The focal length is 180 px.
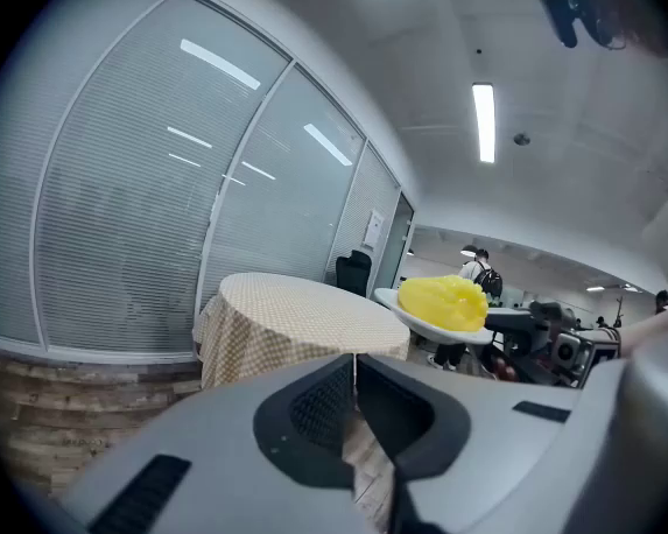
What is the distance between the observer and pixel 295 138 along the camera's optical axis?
116.8 centimetres

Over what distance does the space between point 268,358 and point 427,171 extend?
396.6cm

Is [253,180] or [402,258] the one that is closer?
[253,180]

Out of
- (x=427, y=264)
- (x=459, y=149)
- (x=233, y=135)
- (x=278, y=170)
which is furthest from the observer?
(x=427, y=264)

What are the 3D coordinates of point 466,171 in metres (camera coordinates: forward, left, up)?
(2.555, -2.456, 1.811)

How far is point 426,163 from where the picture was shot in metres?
2.885

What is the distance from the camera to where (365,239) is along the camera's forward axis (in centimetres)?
213.6

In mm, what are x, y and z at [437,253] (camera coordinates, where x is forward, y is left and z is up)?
(4218, -2747, 367)

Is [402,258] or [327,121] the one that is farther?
[402,258]

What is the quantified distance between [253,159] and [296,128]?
0.439 meters

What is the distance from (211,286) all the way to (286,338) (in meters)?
0.893

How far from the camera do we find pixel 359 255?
5.852 ft

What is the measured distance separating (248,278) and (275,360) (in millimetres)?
595

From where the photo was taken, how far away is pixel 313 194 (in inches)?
56.56

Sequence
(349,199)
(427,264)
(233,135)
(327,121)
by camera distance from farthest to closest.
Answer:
(427,264)
(349,199)
(327,121)
(233,135)

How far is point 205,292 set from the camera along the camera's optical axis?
1023mm

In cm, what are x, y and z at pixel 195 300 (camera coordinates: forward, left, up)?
(96.9, 88.9, -20.8)

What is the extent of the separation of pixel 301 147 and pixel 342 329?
1347mm

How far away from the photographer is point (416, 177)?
9.165 ft

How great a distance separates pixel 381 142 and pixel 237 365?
249.0 cm

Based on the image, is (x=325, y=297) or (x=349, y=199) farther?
(x=349, y=199)

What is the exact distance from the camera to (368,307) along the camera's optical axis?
104.9cm

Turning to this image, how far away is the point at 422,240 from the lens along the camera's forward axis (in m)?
4.446
